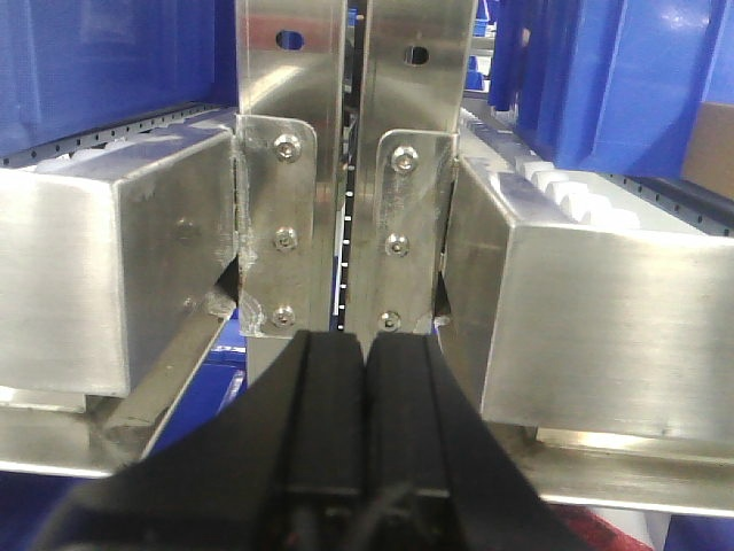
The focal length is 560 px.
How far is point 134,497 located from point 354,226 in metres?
0.247

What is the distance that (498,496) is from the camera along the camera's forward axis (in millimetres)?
67

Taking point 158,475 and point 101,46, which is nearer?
point 158,475

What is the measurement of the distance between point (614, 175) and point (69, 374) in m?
0.374

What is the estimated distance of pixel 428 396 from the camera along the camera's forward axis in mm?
90

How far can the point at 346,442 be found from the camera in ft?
0.265

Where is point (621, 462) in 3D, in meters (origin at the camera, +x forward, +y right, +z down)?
(0.226, 0.106, 0.084)

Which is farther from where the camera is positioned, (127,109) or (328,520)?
(127,109)

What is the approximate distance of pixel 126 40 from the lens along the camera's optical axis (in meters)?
0.442

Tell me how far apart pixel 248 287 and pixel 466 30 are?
0.176 m

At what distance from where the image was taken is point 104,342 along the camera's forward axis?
0.172 meters

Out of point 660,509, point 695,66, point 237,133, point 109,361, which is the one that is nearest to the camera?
point 109,361

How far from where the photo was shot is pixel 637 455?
9.05 inches

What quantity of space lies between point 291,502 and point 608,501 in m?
0.186

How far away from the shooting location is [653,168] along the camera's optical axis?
0.404 meters

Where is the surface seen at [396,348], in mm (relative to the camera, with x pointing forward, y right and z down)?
(105, 8, 18)

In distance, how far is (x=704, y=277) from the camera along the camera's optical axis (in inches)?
6.50

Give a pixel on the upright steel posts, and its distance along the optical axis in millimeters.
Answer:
(327, 172), 289 millimeters
